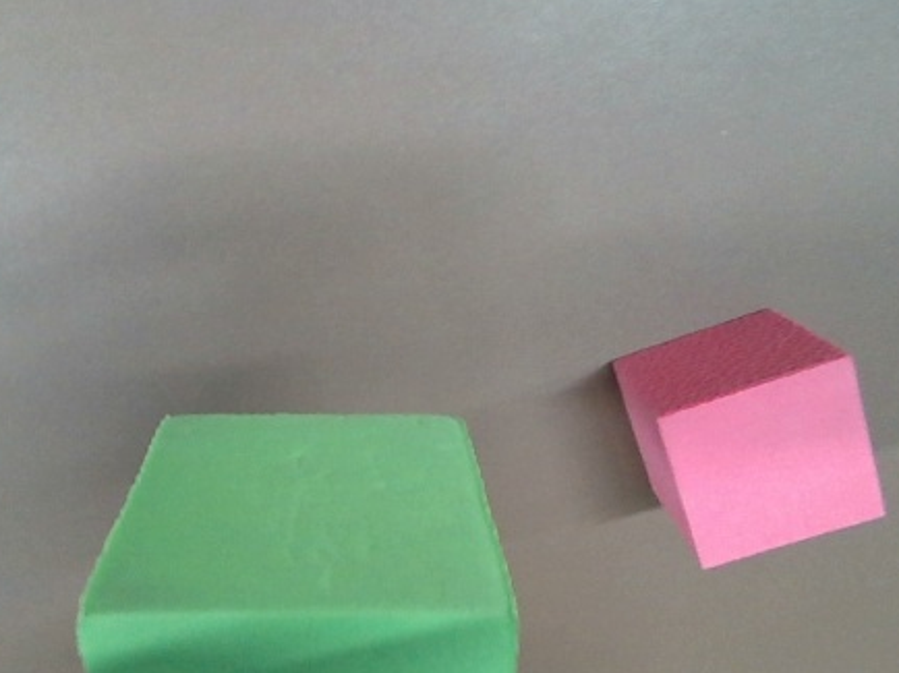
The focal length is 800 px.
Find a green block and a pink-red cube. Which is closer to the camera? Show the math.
Green block: at (299, 622), depth ~ 10.0 cm
Pink-red cube: at (746, 408), depth ~ 24.7 cm
Depths: 10.0 < 24.7
Answer: green block
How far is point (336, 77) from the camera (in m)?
0.276
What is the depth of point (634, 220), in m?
0.286
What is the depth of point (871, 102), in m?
0.268
